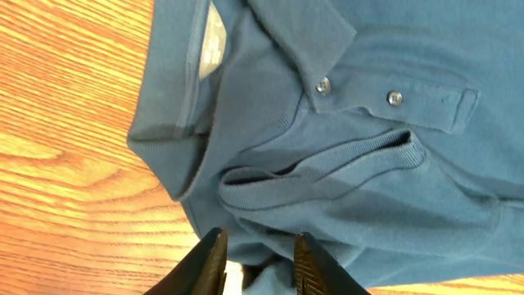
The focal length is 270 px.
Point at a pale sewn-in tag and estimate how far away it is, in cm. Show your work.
Pixel: (214, 45)
Edge pixels: (203, 40), (225, 44)
Size in pixels = sqrt((225 - 203)**2 + (44 - 40)**2) = 22 px
True size ~ 1.5 cm
Depth = focal length * true size / size in pixels = 270 * 1.5 / 22 = 18.4 cm
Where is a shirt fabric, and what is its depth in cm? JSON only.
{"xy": [284, 160], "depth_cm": 20.0}
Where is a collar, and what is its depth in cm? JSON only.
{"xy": [313, 33], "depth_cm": 17.9}
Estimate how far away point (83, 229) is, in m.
0.19
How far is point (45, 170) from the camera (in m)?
0.18
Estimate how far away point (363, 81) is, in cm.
19.7
